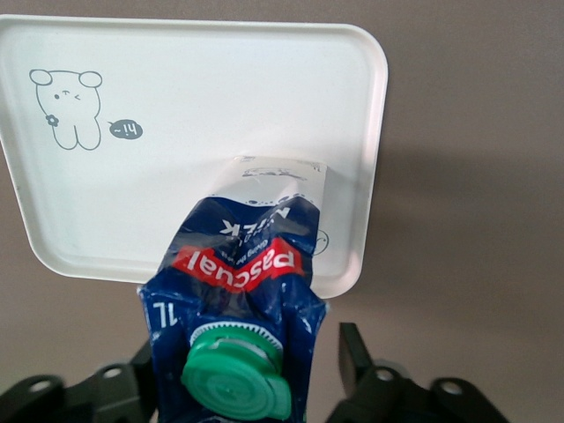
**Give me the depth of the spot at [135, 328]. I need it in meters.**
0.361 meters

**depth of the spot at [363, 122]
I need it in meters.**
0.257 meters

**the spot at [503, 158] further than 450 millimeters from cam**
no

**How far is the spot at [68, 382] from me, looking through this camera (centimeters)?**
40.4 centimeters

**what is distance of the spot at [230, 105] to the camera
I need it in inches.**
10.4 inches

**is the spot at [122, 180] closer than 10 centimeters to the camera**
no

